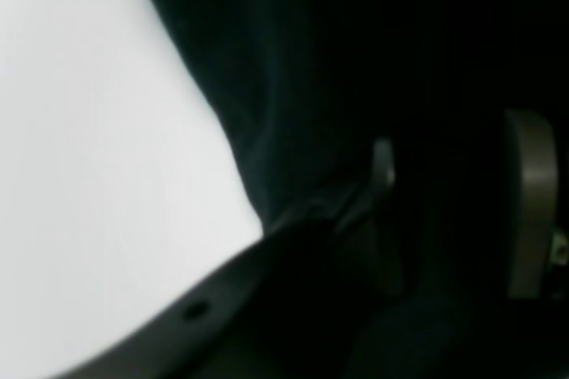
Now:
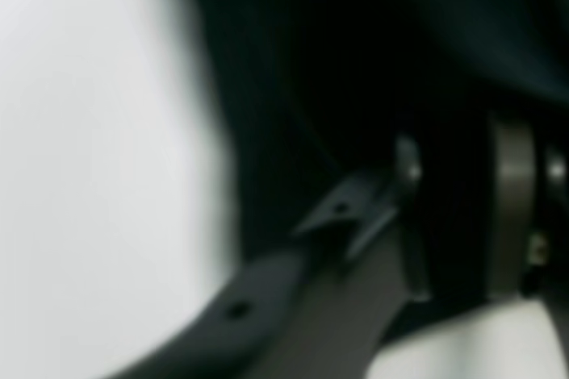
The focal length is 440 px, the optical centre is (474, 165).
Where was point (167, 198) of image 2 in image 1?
[185, 197]
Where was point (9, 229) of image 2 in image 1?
out of view
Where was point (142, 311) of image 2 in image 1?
hidden
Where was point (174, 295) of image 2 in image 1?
hidden
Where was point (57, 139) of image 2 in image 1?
[27, 122]
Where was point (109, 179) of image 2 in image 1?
[104, 173]
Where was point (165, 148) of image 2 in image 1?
[174, 131]
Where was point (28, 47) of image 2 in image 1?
out of view
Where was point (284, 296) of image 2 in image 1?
on the gripper
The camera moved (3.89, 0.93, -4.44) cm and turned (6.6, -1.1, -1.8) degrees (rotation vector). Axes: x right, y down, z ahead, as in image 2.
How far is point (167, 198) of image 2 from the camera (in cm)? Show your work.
In image 1: (185, 197)
Lens distortion: small
Corrected for the turn = (185, 197) rotated by (-6.6, 1.1, 1.8) degrees = (191, 239)
Shift in y = 239 - 198 = 41 px
Pixels from centre = 239 - 165 = 74 px
Depth = (focal length * move down - pixels from centre * move ahead) / shift = (440 * 0.93 - 74 * (-4.44)) / 41 = (409.2 - (-328.56)) / 41 = 737.76 / 41 = 18.0 cm
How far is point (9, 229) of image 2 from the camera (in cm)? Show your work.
In image 1: out of view, so can't triangulate
Depth by eye ≈ 18.9 cm
